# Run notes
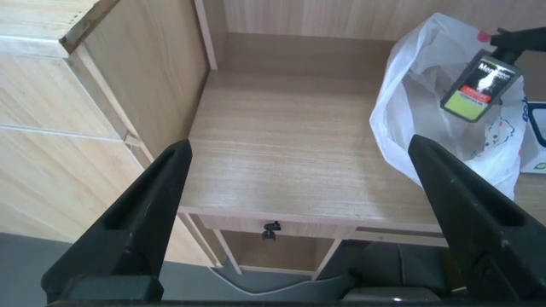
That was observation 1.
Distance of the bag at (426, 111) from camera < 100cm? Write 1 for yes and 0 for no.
1
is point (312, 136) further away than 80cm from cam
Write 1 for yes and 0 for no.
0
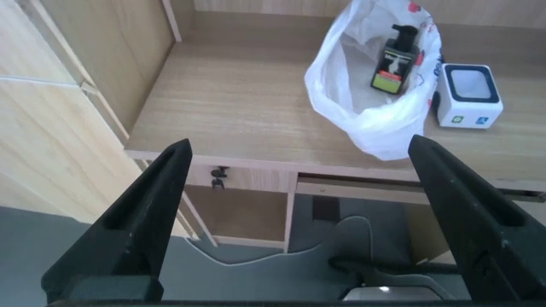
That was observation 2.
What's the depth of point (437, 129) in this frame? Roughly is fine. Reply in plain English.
Around 54cm.
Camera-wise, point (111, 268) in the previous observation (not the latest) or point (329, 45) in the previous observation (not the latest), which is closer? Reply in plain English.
Point (111, 268) in the previous observation (not the latest) is closer.
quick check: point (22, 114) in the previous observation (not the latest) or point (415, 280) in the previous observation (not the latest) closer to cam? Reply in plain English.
Point (22, 114) in the previous observation (not the latest).
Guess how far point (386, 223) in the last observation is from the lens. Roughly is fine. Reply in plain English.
Roughly 117cm.
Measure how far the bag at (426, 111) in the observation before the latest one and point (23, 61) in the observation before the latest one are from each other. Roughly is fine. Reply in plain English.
Looks like 62cm.
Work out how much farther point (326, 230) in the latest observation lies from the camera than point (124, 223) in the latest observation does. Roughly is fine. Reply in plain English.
It's 106cm farther away.
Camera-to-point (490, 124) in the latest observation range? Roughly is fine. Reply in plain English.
52cm, roughly.
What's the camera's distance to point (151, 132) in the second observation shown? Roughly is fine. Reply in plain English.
Roughly 53cm.
